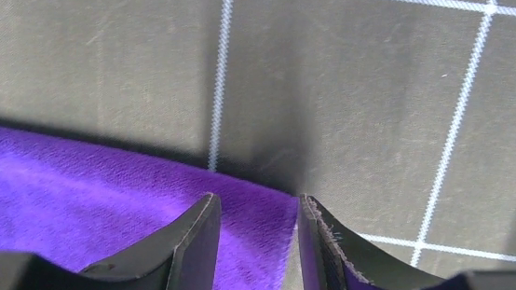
Measured along the approach axis, the fingertips are short of the purple cloth near 71,201 by 1.4 cm.
Seen from the wrist camera, the purple cloth near 71,201 is offset from the fingertips by 9.0 cm to the left.
